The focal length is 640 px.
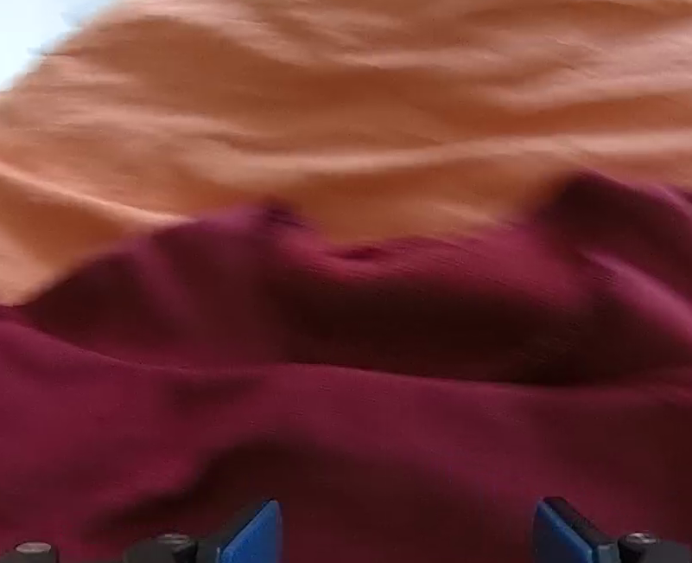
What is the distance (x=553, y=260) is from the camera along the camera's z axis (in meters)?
0.245

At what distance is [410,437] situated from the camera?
21.9 cm

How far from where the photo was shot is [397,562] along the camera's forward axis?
0.196 meters

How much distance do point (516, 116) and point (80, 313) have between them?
0.803 feet

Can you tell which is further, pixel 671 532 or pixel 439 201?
pixel 439 201

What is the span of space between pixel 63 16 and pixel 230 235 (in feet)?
5.843

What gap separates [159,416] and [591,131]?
0.246 metres

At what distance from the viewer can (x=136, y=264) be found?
323 mm

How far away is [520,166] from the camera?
0.297 m

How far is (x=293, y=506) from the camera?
0.217 meters

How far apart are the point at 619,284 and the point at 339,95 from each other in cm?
20.7

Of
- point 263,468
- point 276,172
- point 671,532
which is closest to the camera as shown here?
point 671,532

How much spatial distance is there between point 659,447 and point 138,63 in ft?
1.419

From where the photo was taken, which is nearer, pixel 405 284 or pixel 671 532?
pixel 671 532

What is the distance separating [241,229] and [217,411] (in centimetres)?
9.9

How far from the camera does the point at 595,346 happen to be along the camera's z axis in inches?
8.17

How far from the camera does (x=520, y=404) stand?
8.38 inches

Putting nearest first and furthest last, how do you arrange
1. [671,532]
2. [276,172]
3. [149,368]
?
[671,532] < [149,368] < [276,172]

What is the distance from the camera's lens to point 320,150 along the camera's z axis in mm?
352

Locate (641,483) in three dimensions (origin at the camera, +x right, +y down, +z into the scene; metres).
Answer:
(0.094, 0.063, 0.182)

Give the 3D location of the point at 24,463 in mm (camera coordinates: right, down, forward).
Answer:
(-150, 79, 261)

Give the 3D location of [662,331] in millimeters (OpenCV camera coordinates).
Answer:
(108, 15, 201)

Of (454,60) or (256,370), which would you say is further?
(454,60)
